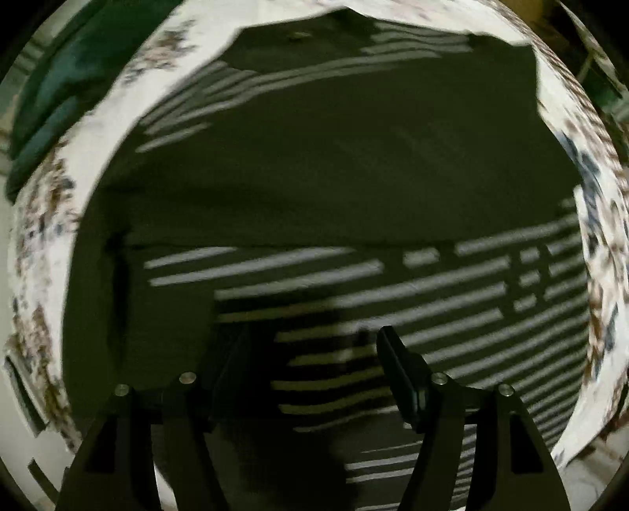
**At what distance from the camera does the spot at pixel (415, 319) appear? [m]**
0.114 m

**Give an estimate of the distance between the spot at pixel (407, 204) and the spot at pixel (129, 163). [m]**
0.185 m

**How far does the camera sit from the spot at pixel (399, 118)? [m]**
0.118 m

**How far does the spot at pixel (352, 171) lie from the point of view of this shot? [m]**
0.118 m

